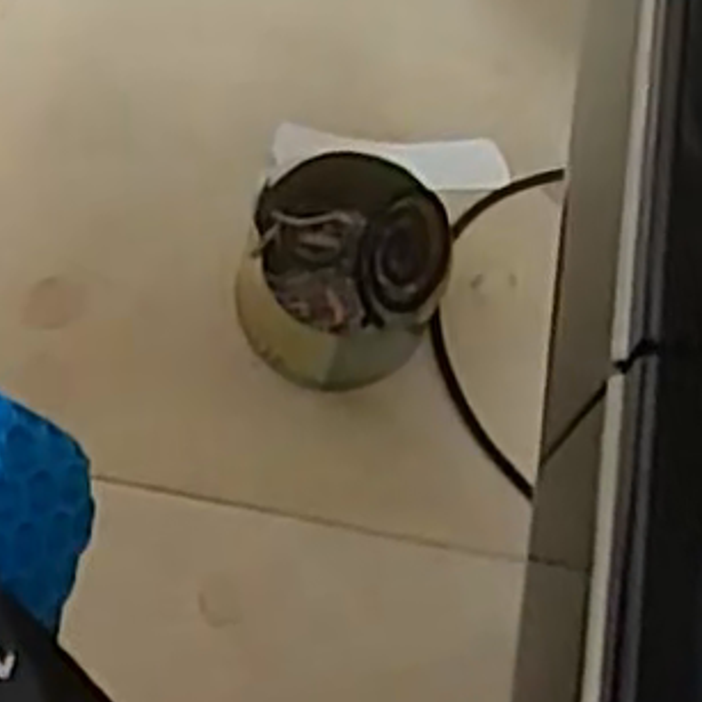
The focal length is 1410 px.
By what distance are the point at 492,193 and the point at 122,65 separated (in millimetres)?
287

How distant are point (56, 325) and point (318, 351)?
0.606ft

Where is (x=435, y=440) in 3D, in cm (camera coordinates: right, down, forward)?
(5.7, 5.9, 95.3)

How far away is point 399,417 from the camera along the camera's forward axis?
957 mm

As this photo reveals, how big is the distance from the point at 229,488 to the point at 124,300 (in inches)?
5.74

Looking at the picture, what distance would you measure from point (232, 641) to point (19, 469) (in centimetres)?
45.4

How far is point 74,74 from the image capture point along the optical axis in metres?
1.02

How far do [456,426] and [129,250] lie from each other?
0.831 ft

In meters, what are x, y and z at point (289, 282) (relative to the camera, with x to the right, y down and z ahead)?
(-0.042, -0.047, 0.965)

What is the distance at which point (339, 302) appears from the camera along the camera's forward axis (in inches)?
37.35

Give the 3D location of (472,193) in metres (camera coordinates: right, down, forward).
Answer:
(0.088, -0.115, 1.019)

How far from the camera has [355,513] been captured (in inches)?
37.36

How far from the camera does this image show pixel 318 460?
95.8 cm

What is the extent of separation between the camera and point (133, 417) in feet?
3.15

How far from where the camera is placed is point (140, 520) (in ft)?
3.02

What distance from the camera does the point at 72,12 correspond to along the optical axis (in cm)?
103.6

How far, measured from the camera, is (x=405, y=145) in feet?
3.38

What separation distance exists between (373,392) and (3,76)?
1.160 ft
